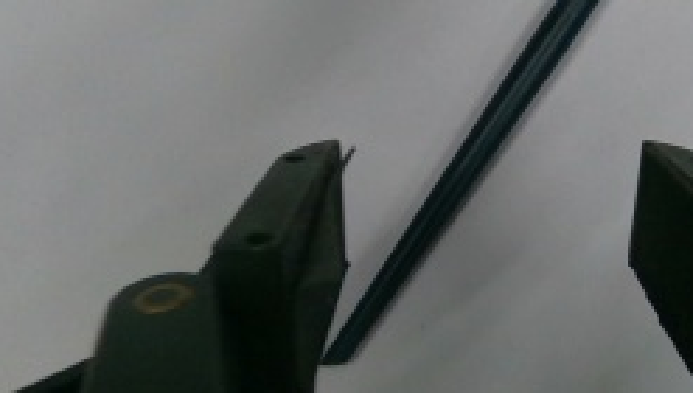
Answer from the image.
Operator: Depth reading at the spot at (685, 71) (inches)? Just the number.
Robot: 4.9
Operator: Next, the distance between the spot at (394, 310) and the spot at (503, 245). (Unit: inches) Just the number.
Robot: 1.1
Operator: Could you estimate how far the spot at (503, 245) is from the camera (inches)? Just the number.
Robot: 5.4
